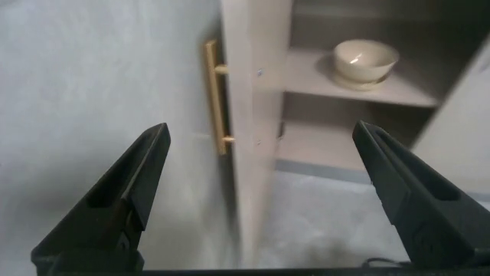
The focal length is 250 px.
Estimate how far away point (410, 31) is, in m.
0.87
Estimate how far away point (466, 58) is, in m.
0.73
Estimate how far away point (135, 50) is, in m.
0.16
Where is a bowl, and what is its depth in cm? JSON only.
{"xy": [366, 58], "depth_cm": 69.7}
